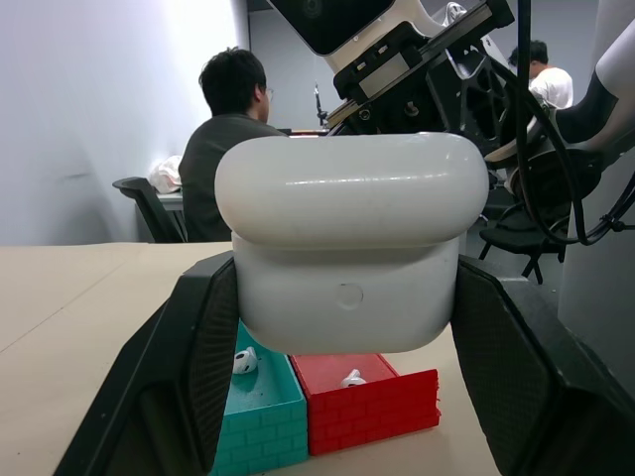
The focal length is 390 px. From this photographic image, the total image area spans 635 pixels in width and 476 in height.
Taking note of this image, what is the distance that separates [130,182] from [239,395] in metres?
0.805

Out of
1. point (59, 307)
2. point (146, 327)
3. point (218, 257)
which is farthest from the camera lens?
point (59, 307)

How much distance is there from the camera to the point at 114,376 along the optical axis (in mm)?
62

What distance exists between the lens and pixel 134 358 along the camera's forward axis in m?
0.063

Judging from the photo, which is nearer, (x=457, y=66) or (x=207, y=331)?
(x=207, y=331)

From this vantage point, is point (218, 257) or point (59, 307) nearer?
point (218, 257)

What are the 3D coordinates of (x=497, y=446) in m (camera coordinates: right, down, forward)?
(0.034, 0.038, 0.071)

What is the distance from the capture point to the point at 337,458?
223 millimetres

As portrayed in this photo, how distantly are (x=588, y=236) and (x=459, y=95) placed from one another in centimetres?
28.2

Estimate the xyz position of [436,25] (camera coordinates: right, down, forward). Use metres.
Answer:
(0.048, -0.083, 0.148)

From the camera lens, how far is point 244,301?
3.56 inches

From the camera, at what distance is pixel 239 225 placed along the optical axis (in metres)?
0.080

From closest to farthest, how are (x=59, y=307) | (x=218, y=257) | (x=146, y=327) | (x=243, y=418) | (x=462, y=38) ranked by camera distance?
(x=146, y=327) → (x=218, y=257) → (x=462, y=38) → (x=243, y=418) → (x=59, y=307)

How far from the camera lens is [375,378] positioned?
28.6 cm

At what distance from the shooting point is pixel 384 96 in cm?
15.0

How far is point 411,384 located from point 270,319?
17.5 cm

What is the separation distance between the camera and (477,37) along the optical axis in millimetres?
149

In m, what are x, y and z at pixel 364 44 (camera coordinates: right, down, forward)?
(0.020, -0.076, 0.149)

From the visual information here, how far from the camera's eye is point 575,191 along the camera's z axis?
0.252 metres

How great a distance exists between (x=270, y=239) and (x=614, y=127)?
0.320 metres

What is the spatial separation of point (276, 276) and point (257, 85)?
1.062 m

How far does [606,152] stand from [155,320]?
1.134 feet

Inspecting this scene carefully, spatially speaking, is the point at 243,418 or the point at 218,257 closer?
the point at 218,257
